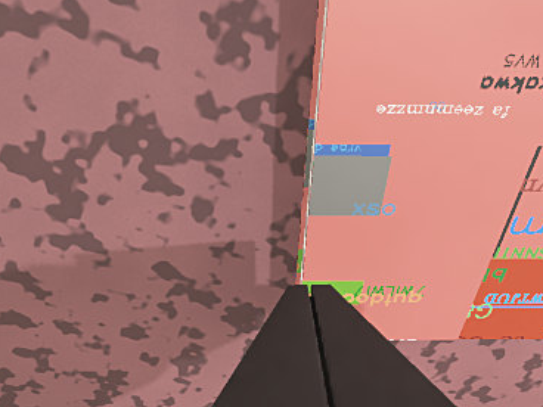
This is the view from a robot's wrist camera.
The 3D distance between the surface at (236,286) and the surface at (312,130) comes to 6.4 cm.
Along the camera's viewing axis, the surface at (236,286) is 15.7 cm out.
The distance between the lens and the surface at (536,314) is 14.8 cm.
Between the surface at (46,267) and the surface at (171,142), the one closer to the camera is the surface at (171,142).
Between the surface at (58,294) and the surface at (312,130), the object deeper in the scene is the surface at (58,294).
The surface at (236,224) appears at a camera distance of 14.2 cm.
